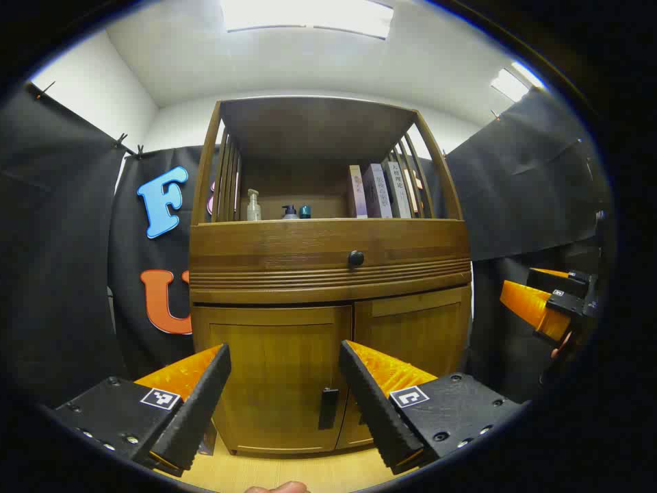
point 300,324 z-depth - 0.320 m
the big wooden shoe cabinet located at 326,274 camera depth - 0.342 m
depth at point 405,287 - 0.365 m
